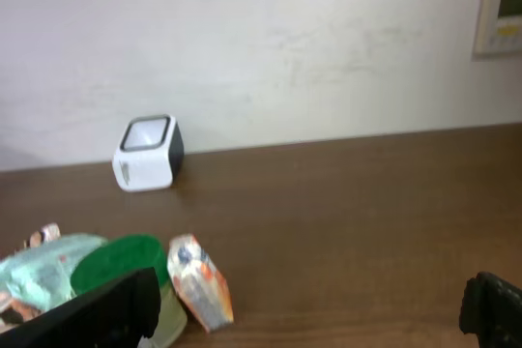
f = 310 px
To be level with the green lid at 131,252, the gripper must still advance 13.2 cm.
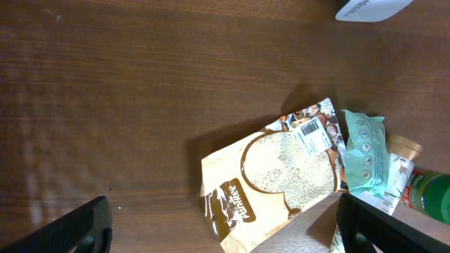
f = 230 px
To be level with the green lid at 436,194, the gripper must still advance 16.1 cm.
